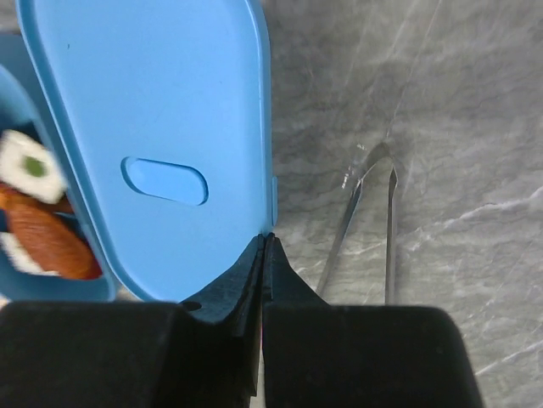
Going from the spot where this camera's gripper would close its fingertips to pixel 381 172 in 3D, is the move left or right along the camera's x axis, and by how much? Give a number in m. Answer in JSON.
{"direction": "right", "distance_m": 0.070}

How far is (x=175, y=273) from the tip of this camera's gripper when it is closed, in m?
0.060

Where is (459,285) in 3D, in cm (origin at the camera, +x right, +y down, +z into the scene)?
(13.7, 6.2, 24.9)

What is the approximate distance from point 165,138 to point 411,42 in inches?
5.24

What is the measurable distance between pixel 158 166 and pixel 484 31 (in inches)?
6.73

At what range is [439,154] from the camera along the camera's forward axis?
0.200 meters

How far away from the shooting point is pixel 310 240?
0.796ft

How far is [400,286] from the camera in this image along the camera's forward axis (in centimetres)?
25.6

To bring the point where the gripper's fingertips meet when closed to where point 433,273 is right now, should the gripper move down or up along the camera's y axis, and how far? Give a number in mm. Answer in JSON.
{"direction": "down", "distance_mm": 34}

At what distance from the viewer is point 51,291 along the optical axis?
260 millimetres

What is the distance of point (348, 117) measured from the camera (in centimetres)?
19.4

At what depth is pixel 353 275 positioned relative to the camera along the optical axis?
25.6 centimetres

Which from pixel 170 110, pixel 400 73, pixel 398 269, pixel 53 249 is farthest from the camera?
pixel 398 269

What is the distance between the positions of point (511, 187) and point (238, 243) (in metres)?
0.174

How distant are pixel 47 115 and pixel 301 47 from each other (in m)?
0.131

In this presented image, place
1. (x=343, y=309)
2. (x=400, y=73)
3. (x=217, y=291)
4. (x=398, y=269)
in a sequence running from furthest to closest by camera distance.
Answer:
(x=398, y=269) → (x=400, y=73) → (x=217, y=291) → (x=343, y=309)

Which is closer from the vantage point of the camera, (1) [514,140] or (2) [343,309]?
(2) [343,309]

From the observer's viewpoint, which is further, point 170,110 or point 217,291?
point 170,110

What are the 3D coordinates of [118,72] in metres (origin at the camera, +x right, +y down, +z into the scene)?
(-0.060, -0.049, 0.125)

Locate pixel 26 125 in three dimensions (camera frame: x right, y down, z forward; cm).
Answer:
(-14.5, -4.4, 19.1)

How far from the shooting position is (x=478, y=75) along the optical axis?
0.175m

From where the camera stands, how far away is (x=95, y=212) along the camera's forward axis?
0.167 m

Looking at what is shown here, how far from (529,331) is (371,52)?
256 millimetres

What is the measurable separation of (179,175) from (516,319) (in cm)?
28.0

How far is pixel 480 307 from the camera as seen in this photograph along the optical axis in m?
0.259

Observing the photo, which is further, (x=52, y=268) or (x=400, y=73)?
(x=52, y=268)

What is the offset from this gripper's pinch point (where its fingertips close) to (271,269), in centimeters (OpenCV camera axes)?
(0.3, 0.2, -4.7)
